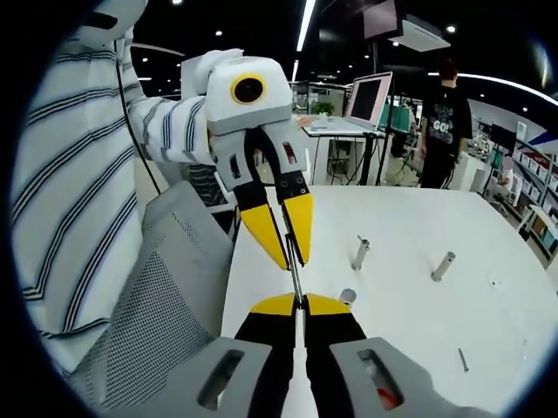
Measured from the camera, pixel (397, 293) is 25.6 cm away.
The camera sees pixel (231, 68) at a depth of 10.1 cm.
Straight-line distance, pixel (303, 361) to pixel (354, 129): 66.8 cm.
